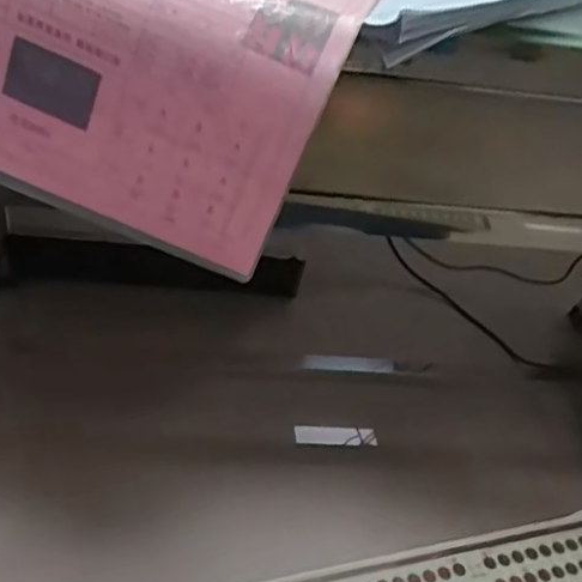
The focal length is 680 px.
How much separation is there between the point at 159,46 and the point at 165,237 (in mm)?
97

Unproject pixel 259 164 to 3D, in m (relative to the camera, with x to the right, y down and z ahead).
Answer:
(-0.018, -0.066, 0.376)

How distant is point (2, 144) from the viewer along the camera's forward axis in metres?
0.375

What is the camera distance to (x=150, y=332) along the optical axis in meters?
1.013

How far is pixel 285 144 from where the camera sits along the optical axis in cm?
36.8

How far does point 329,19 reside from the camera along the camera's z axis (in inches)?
14.49

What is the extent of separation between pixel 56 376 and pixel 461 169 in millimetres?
679

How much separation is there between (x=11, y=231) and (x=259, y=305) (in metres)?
0.468

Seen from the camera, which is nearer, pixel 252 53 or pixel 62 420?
pixel 252 53

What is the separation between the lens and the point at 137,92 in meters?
0.364

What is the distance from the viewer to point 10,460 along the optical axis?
956 mm

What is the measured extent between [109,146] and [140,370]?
684mm

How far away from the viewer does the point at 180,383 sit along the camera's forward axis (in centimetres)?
103.7

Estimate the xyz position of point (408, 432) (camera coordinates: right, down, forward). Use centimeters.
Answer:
(18.6, 23.1, 108.4)

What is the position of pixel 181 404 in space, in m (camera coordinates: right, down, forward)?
(-0.174, 0.180, 1.044)

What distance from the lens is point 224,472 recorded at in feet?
3.488

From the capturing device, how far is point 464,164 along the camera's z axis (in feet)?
1.711

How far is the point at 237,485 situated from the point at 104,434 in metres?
0.230

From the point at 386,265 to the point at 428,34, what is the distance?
970 mm
